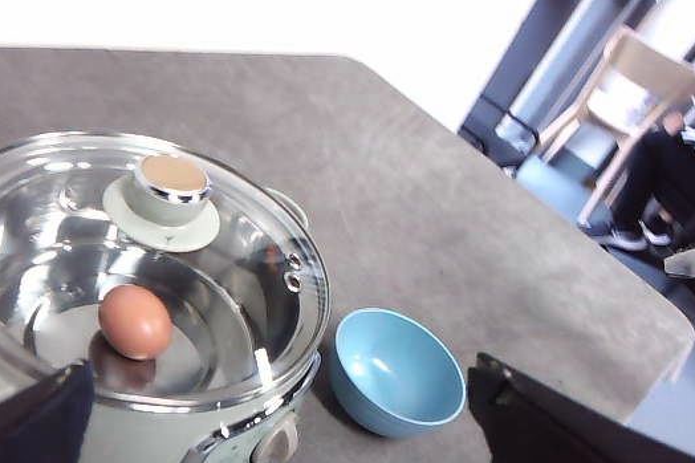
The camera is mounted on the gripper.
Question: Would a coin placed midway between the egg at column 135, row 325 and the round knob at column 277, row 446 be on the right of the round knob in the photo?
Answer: no

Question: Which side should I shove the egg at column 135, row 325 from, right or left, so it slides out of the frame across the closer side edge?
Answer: right

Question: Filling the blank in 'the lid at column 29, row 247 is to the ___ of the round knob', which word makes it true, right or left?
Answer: left

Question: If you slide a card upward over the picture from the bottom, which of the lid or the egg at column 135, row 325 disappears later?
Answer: the lid

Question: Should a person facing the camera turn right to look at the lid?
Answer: yes

